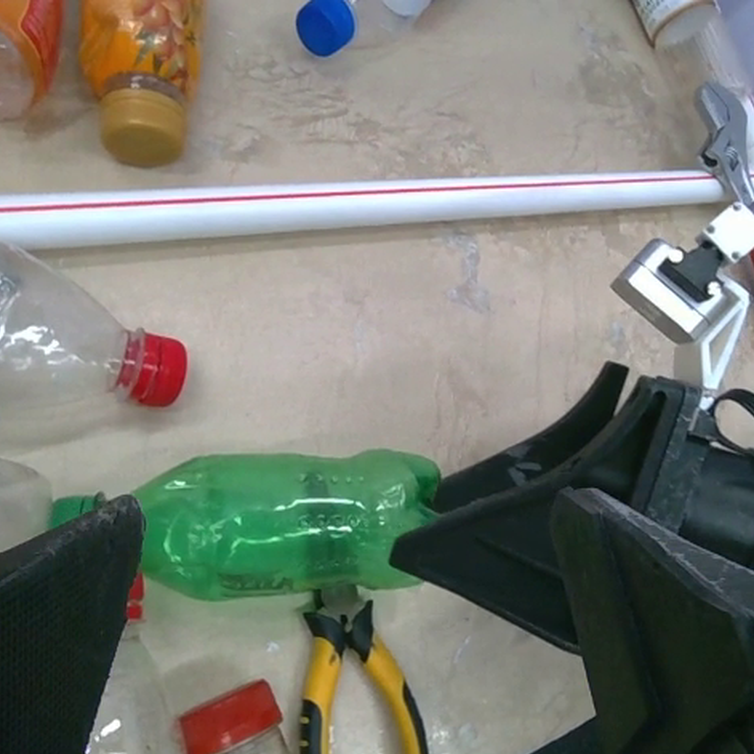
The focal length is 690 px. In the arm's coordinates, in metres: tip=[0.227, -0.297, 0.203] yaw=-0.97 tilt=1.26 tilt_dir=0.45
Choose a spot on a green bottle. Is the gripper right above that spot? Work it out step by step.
Green bottle: at (269, 524)
Spot straight below the gripper: (223, 575)
Error right in the picture: about 0.015 m
Error up in the picture: about 0.020 m
Picture right, in the arm's axes = (cos(yaw), sin(yaw)) = (cos(-0.97), sin(-0.97)) = (0.565, -0.825)
Picture up, in the arm's axes = (-sin(yaw), cos(yaw)) = (0.825, 0.565)
Move = error right * picture right + error up * picture up = 0.015 * (0.565, -0.825) + 0.020 * (0.825, 0.565) = (0.025, -0.001) m
Goal = tip + move = (0.227, -0.297) + (0.025, -0.001) = (0.252, -0.298) m
Length of the move = sqrt(0.025^2 + (-0.001)^2) = 0.025 m
Lined up (within 0.02 m)? 0.025 >= 0.02, so no
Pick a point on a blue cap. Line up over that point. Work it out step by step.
Blue cap: at (332, 39)
Spot straight below the gripper: (223, 575)
Error right in the picture: about 0.034 m
Error up in the picture: about 0.301 m
Picture right, in the arm's axes = (cos(yaw), sin(yaw)) = (cos(-0.97), sin(-0.97)) = (0.565, -0.825)
Picture up, in the arm's axes = (-sin(yaw), cos(yaw)) = (0.825, 0.565)
Move = error right * picture right + error up * picture up = 0.034 * (0.565, -0.825) + 0.301 * (0.825, 0.565) = (0.268, 0.142) m
Goal = tip + move = (0.227, -0.297) + (0.268, 0.142) = (0.495, -0.155) m
Length of the move = sqrt(0.268^2 + 0.142^2) = 0.303 m
Already lined up (within 0.02 m)? 0.303 >= 0.02, so no
